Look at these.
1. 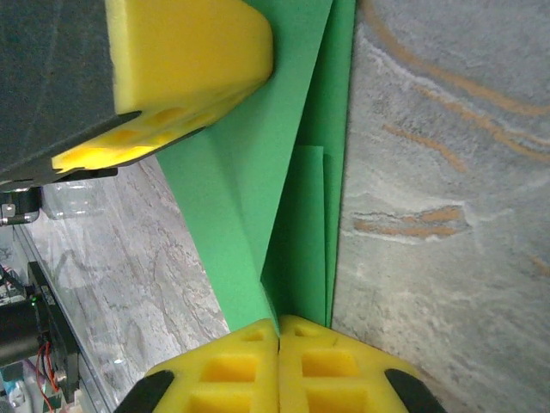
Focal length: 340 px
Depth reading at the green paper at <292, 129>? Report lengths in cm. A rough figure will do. 8 centimetres.
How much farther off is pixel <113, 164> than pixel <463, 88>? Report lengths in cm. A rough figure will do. 5 centimetres.
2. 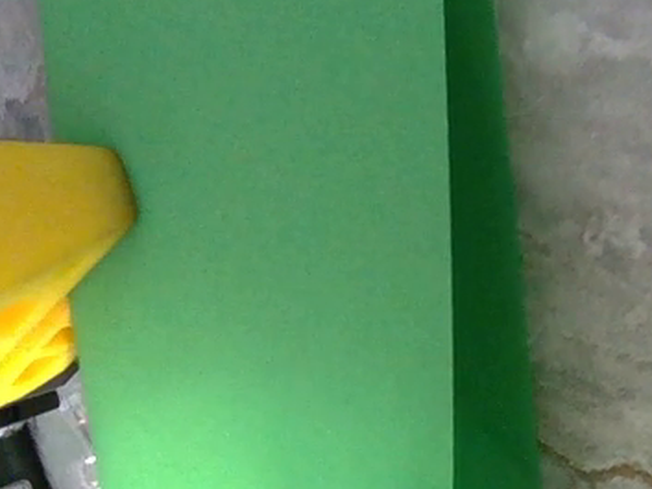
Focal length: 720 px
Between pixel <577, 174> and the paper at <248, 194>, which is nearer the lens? Pixel <577, 174>.
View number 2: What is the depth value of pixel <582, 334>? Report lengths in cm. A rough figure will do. 8 centimetres.
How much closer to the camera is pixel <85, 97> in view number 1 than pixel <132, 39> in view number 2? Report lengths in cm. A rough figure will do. 6 centimetres.
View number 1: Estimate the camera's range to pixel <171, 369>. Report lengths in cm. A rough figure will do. 6 centimetres.
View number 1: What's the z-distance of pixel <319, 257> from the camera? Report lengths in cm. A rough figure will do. 8 centimetres.
